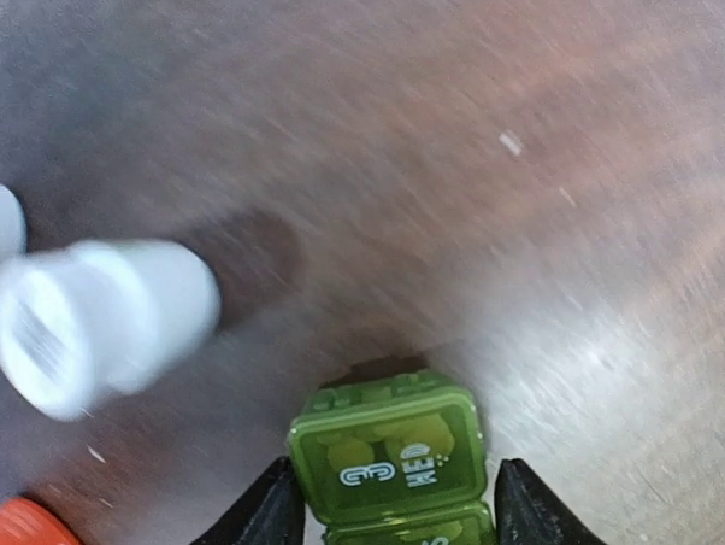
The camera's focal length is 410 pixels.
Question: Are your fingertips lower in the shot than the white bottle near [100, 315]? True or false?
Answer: True

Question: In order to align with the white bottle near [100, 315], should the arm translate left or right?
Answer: Left

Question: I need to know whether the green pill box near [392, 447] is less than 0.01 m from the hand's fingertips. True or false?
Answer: False

